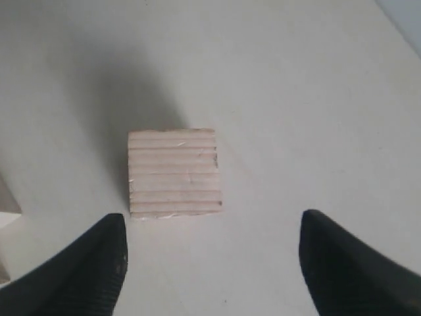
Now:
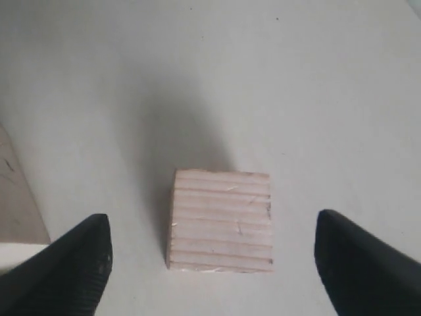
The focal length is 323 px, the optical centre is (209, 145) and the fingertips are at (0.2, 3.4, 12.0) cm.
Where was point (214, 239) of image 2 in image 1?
[168, 189]
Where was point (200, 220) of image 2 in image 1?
[155, 174]
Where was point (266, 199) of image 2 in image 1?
[212, 151]
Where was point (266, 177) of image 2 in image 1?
[211, 131]
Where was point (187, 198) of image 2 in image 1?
[141, 156]
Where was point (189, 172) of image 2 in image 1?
[140, 133]
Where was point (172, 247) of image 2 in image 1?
[131, 201]
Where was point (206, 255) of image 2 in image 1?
[162, 204]
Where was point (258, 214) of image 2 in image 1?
[206, 164]
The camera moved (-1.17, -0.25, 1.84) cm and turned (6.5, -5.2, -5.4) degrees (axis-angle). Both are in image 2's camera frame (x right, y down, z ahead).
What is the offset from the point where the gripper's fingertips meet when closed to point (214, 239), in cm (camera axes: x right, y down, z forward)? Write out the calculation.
In image 1: (168, 189)
Lens distortion: small
Corrected for the turn = (168, 189) rotated by (-6.5, 5.2, 5.4) degrees = (191, 224)
Parallax in x = 191 - 214 = -23 px
Pixels from centre = 191 - 209 = -18 px
Depth = (focal length · move right - pixels from centre · move ahead) / parallax = (323 · (-1.17) - (-18) · 1.84) / (-23) = (-377.91 - (-33.12)) / (-23) = -344.79 / (-23) = 15.0 cm
Right of the camera = (x - centre x) · depth / focal length = (214 - 209) · 15.0 / 323 = 0.2 cm
Down from the camera = (y - centre y) · depth / focal length = (239 - 145) · 15.0 / 323 = 4.4 cm
Offset = (right, down, depth) - fingertips = (0.2, 4.4, 15.0) - (0.2, 3.4, 12.0) = (0.0, 1.0, 3.0) cm
Is that point where the fingertips would close? no
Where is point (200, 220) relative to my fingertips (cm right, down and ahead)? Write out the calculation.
In image 1: (155, 174)
Lens distortion: small
Corrected for the turn = (155, 174) rotated by (-6.5, 5.2, 5.4) degrees = (180, 207)
Parallax in x = 180 - 200 = -20 px
Pixels from centre = 180 - 209 = -29 px
Depth = (focal length · move right - pixels from centre · move ahead) / parallax = (323 · (-1.17) - (-29) · 1.84) / (-20) = (-377.91 - (-53.36)) / (-20) = -324.55 / (-20) = 16.2 cm
Right of the camera = (x - centre x) · depth / focal length = (200 - 209) · 16.2 / 323 = -0.5 cm
Down from the camera = (y - centre y) · depth / focal length = (220 - 145) · 16.2 / 323 = 3.8 cm
Offset = (right, down, depth) - fingertips = (-0.5, 3.8, 16.2) - (0.2, 3.4, 12.0) = (-0.7, 0.4, 4.2) cm
Is that point where the fingertips would close? no
